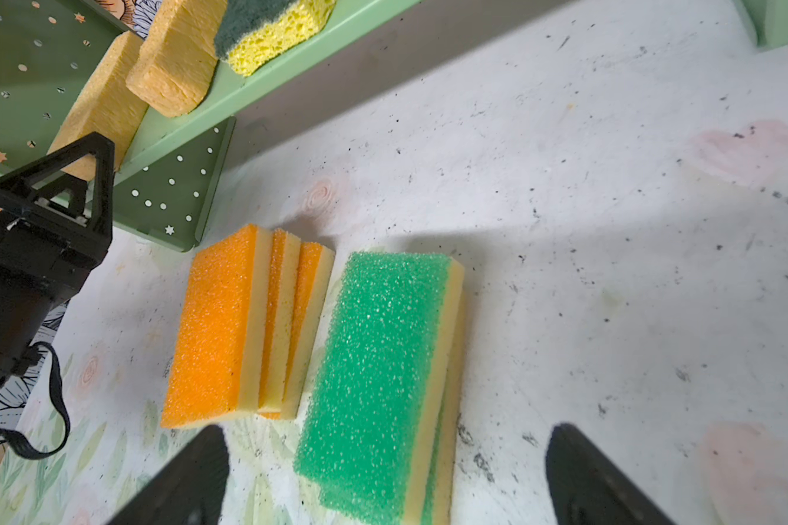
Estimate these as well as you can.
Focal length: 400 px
If the green-topped sponge seen at (364, 451) marks the destination, how far should the orange sponge seen at (286, 242) travel left/right, up/down and forward/back as the camera sees it?

Right: 6.4 cm, down: 8.6 cm, back: 10.8 cm.

Is the width of the green-topped sponge seen at (364, 451) under 14 cm? (yes/no)

Yes.

